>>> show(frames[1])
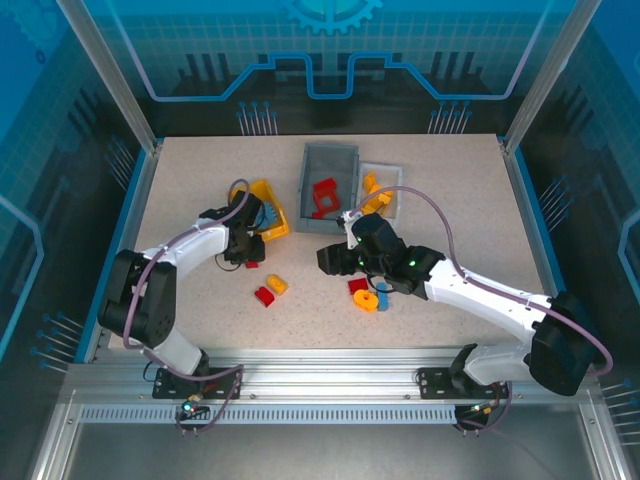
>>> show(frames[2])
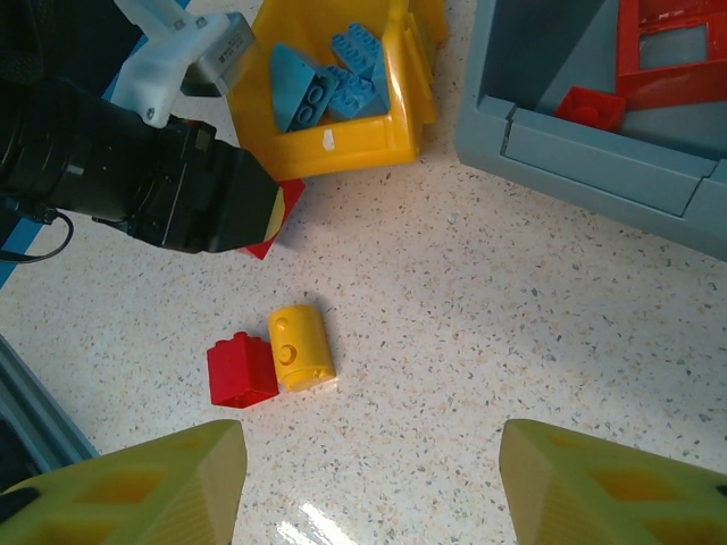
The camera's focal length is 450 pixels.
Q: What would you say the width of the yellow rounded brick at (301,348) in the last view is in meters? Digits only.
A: 0.036
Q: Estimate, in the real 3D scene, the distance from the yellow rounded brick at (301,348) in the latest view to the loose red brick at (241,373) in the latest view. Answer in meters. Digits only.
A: 0.043
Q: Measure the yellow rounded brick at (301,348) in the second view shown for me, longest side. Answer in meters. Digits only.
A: 0.053
